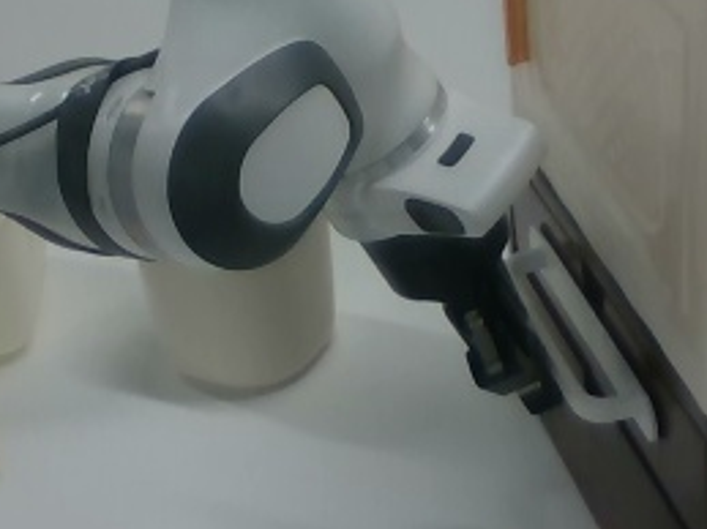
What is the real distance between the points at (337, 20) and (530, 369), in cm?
23.7
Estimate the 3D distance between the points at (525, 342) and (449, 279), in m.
0.083
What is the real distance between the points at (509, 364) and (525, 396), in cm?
8.3
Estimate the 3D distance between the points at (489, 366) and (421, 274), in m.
0.063
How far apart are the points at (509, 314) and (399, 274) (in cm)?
7.6
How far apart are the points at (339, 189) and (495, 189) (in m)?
0.081
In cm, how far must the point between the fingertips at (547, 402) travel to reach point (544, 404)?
1.7
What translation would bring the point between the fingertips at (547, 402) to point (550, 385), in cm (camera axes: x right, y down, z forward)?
-0.1, -1.1, -1.6
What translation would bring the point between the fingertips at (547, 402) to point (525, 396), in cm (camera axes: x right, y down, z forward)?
-1.6, -0.5, -2.1
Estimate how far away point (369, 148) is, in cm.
80.9
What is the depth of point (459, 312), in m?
0.881
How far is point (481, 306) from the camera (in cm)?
87.9
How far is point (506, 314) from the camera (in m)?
0.910
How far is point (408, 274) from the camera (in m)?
0.870
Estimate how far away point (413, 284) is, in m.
0.875
